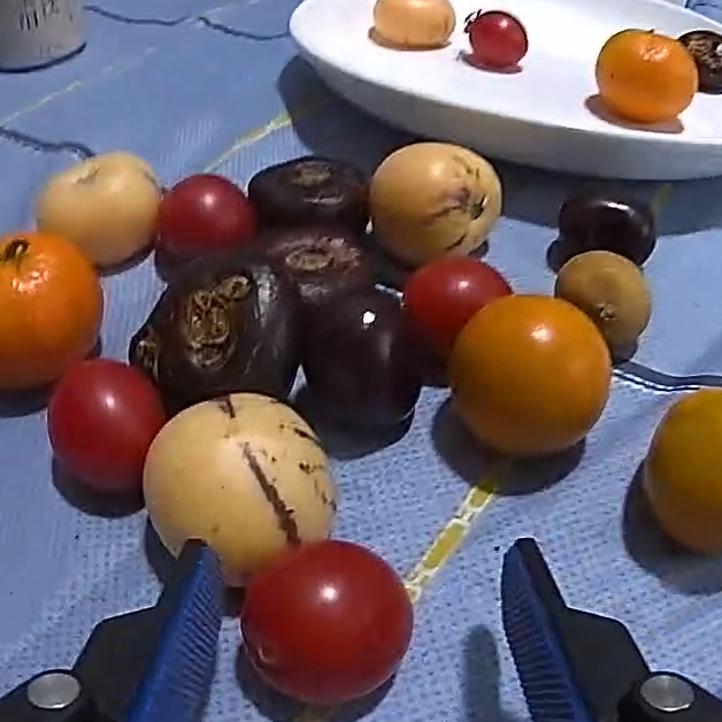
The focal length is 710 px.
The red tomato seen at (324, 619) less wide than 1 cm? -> Nope.
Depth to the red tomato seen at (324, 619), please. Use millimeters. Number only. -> 113
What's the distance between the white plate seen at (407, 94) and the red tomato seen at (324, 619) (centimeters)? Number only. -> 18.9
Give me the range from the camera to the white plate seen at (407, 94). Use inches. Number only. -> 9.4
